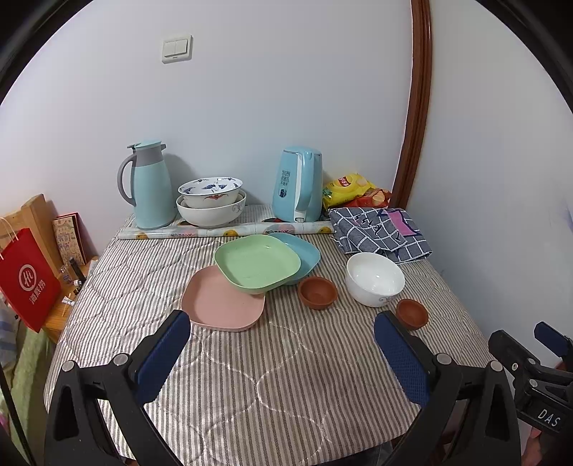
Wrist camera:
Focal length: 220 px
At which pixel can you see a pink plate, and how far away, in inches?

x=223, y=304, 14 inches

